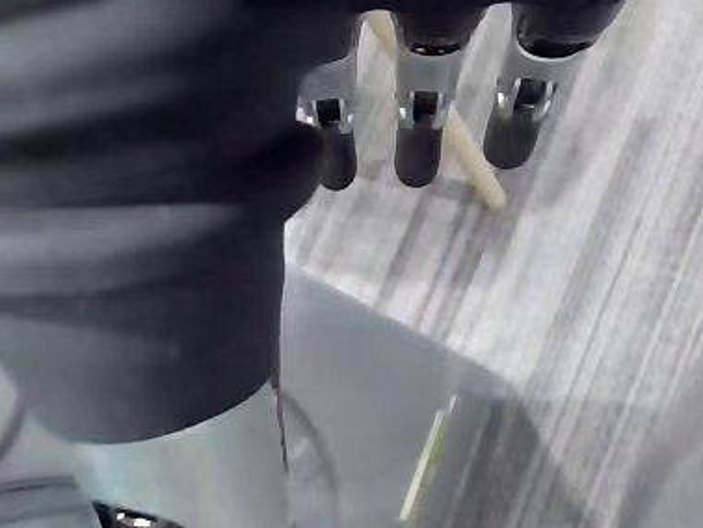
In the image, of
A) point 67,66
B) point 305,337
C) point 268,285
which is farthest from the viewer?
point 305,337

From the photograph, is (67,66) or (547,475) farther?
(547,475)

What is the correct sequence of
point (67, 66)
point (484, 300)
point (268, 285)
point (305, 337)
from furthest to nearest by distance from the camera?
point (484, 300) → point (305, 337) → point (268, 285) → point (67, 66)

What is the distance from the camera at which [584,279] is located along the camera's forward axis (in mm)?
602

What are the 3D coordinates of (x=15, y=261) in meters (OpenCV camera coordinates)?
(-0.032, 0.000, 0.054)

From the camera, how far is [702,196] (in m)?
0.573

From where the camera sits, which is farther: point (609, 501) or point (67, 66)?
point (609, 501)

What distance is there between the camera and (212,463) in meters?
0.069

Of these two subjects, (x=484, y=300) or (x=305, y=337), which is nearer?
(x=305, y=337)

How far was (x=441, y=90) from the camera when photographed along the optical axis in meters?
0.155

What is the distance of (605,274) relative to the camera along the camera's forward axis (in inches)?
23.35

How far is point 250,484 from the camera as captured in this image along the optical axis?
0.074 meters

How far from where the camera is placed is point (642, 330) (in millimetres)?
556

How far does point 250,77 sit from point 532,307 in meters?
0.609

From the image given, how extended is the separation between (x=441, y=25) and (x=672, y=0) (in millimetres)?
700

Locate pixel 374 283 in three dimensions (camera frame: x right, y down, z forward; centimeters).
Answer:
(3.0, 2.6, 74.0)

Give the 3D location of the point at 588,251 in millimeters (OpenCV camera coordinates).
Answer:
(258, -13, 611)

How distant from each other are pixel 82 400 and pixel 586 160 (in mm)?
671

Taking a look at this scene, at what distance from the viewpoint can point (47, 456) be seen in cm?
19.0

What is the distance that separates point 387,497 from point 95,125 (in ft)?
1.313

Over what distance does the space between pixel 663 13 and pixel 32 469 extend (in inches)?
29.76

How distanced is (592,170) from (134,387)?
2.168ft

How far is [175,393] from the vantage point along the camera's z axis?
0.063 metres
